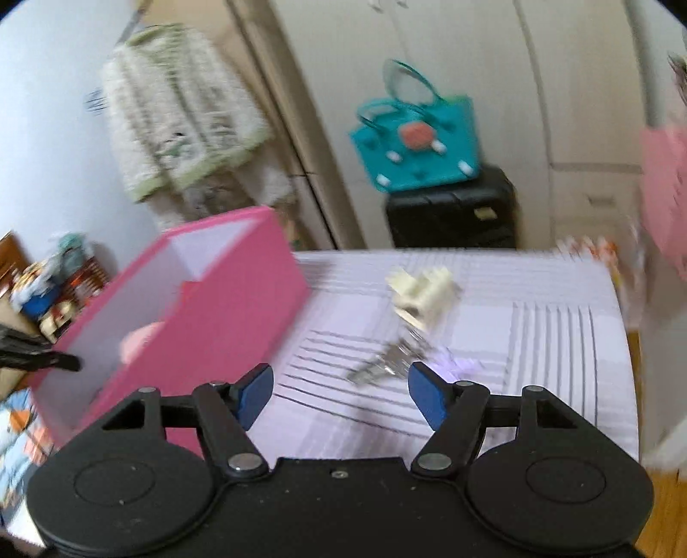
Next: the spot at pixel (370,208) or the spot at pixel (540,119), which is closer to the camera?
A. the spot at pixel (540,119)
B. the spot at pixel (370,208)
A.
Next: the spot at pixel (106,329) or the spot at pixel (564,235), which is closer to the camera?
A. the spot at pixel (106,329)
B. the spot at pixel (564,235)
A.
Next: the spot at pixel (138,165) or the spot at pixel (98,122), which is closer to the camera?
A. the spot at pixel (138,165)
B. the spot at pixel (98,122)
A.
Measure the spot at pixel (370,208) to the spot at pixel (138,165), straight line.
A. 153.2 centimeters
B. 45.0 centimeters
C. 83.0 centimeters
C.
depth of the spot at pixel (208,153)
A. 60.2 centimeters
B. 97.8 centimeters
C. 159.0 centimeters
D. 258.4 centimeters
B.
